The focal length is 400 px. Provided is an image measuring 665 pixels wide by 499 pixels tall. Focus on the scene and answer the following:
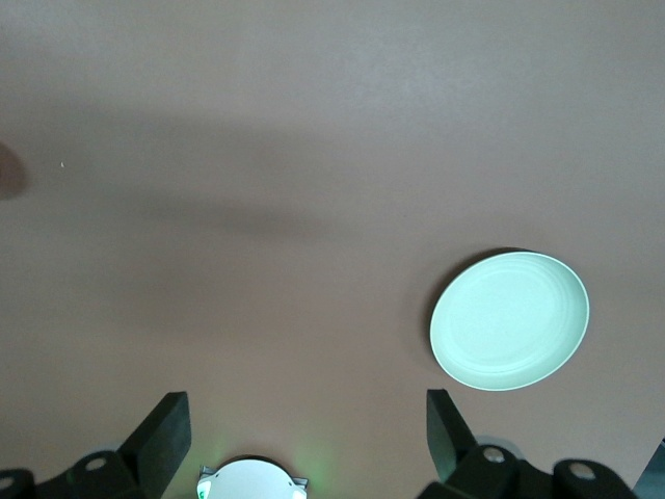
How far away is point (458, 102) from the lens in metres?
0.48

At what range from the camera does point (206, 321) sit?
1.912ft

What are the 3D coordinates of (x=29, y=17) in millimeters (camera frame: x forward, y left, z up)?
(442, 337, 258)

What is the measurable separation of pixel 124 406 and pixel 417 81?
25.38 inches

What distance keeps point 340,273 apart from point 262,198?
0.484 ft

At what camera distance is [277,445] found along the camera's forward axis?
2.199 ft

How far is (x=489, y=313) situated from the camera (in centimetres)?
57.9

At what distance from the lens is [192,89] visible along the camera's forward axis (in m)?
0.47

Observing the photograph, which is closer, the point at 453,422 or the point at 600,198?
the point at 453,422

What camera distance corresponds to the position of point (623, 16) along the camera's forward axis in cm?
45.0

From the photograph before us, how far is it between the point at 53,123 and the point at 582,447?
3.052 ft

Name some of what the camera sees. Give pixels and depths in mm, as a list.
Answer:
- green plate [509, 320]: 584 mm

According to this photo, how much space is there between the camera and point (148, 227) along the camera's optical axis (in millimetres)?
530

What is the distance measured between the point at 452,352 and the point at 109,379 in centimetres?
52.5

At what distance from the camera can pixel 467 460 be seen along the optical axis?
104 millimetres

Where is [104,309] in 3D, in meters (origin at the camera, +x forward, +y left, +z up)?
(0.572, 0.331, -0.083)

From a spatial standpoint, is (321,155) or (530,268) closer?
(321,155)

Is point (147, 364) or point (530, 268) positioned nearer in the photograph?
point (530, 268)
